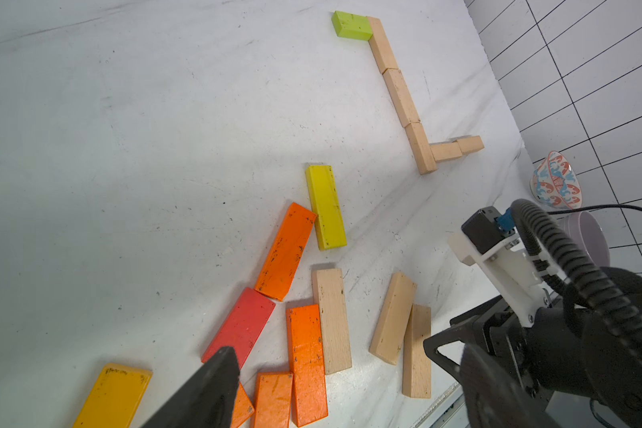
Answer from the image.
Operator: How far ahead of the fingertips, in the direction they point, is the green block at pixel column 352, row 25? (Unit: mm)
Robot: ~410 mm
Operator: Are my finger tips less than 330 mm off from the orange block at pixel column 304, row 331?
Robot: yes
Operator: Tell me the horizontal and vertical moves to align the end effector with the green block at pixel column 352, row 25. (Unit: mm)
Robot: right: 14 mm; up: 131 mm
